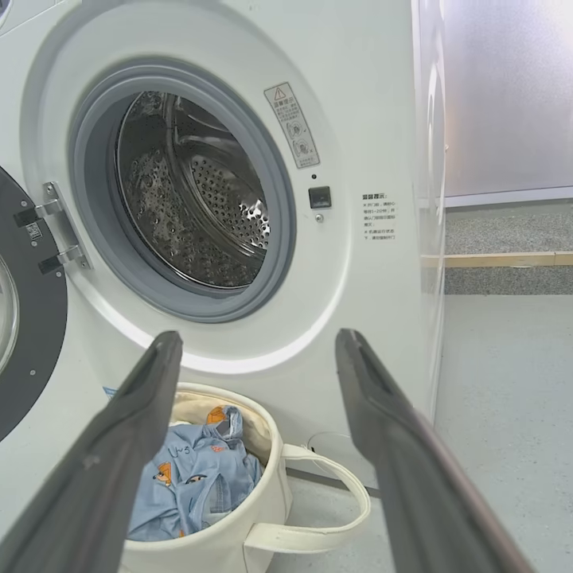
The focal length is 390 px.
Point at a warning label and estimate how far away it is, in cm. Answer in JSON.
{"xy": [282, 102], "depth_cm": 35.7}
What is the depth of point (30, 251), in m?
0.52
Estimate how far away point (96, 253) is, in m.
0.57
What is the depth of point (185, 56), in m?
0.38
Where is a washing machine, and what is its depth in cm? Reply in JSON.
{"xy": [194, 192], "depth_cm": 79.9}
